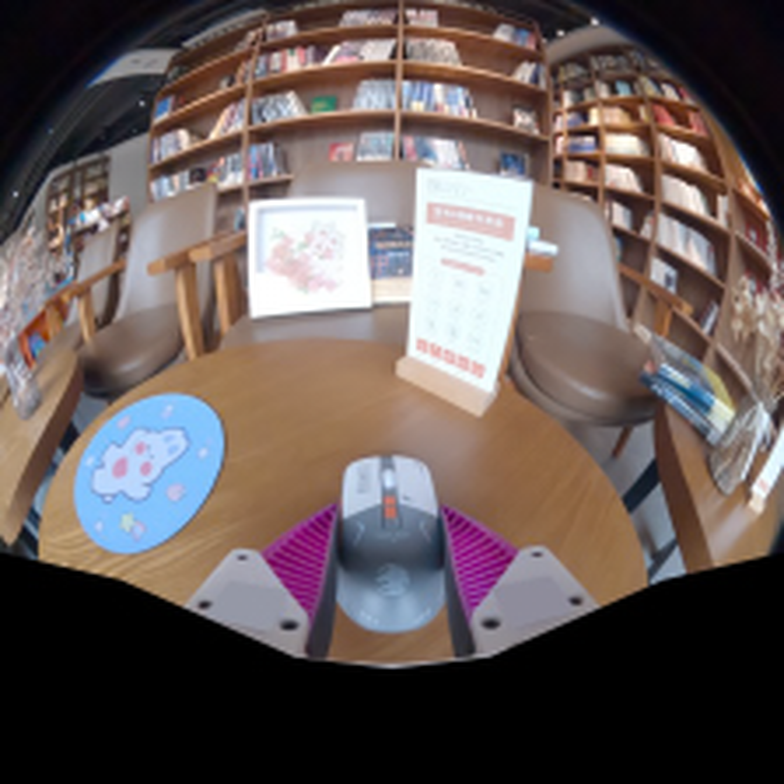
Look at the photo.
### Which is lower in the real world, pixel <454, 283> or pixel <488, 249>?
Pixel <454, 283> is lower.

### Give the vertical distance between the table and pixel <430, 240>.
It's 5.8 inches up.

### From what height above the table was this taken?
The camera is at 7.7 inches.

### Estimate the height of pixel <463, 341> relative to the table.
It's 2.4 inches up.

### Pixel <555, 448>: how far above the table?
It's 0.0 inches up.

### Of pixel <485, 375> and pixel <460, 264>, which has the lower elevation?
Pixel <485, 375> is lower.

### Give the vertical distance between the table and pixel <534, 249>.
Its height is 4.5 inches.

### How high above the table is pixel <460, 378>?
Its height is 0.8 inches.

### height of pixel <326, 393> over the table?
It's 0.0 inches up.

